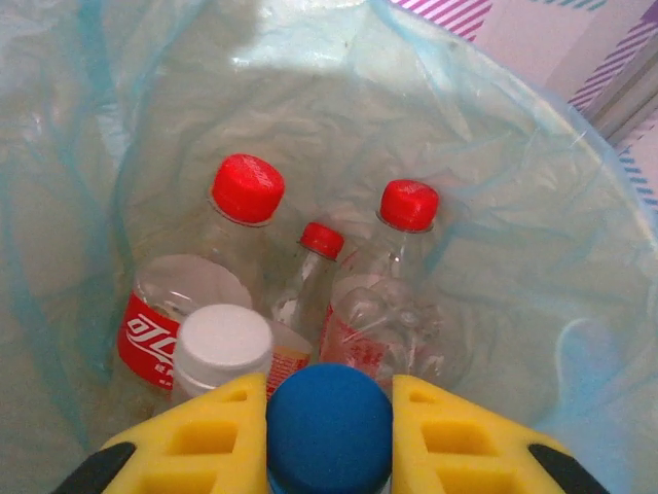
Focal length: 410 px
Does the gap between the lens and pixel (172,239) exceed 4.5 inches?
Yes
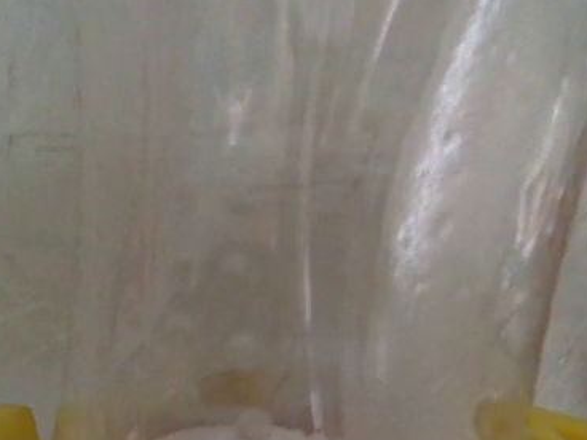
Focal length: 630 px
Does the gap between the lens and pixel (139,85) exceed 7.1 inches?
No
